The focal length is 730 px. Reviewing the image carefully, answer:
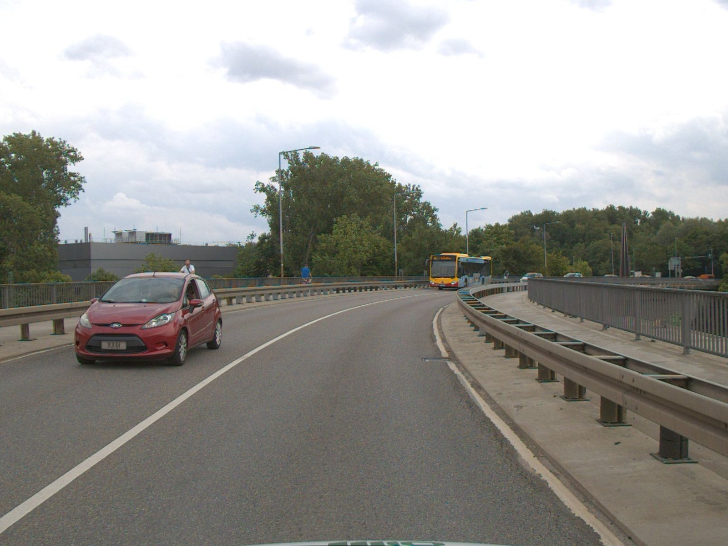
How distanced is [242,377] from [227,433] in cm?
349

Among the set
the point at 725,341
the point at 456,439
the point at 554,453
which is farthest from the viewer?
the point at 725,341

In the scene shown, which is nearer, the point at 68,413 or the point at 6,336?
the point at 68,413

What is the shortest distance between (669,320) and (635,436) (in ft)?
23.8

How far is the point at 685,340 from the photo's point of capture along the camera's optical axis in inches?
475

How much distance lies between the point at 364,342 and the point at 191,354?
14.8 ft

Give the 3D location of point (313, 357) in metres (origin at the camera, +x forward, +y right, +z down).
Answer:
(12.77, -0.87, 1.40)

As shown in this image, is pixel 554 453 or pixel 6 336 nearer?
pixel 554 453

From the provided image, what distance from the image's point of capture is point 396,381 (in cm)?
1014

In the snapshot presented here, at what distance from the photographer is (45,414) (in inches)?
287

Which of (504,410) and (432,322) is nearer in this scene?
(504,410)

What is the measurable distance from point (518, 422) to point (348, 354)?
623 centimetres

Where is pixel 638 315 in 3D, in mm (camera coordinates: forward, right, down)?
(14504, 5360, 792)

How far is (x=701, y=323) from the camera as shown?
1151 cm

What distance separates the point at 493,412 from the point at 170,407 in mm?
3481

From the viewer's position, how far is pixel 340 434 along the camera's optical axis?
6804 millimetres

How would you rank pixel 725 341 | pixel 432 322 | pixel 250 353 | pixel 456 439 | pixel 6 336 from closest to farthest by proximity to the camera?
pixel 456 439
pixel 725 341
pixel 250 353
pixel 6 336
pixel 432 322

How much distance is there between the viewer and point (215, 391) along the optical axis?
909 centimetres

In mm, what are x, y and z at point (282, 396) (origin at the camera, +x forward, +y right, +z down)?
(8709, -972, 1404)

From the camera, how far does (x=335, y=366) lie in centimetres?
1150

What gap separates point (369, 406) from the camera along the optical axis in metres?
8.35

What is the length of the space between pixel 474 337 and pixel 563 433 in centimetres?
906

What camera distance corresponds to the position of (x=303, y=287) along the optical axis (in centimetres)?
3874
